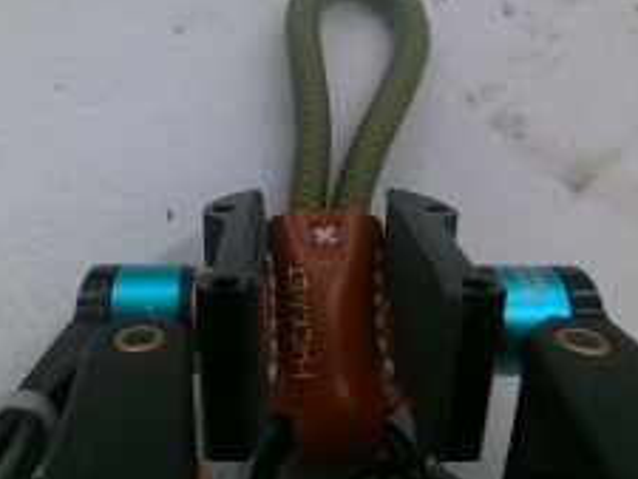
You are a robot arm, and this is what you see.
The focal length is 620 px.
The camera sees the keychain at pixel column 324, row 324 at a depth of 9.0 cm.
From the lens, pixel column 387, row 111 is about 11.4 cm away.
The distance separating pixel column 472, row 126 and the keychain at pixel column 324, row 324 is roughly 6.4 cm.
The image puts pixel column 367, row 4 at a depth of 14.0 cm.
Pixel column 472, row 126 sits 13.2 cm from the camera.
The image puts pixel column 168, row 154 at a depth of 12.3 cm.
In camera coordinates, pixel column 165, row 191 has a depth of 12.0 cm.
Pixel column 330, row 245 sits 9.5 cm from the camera.
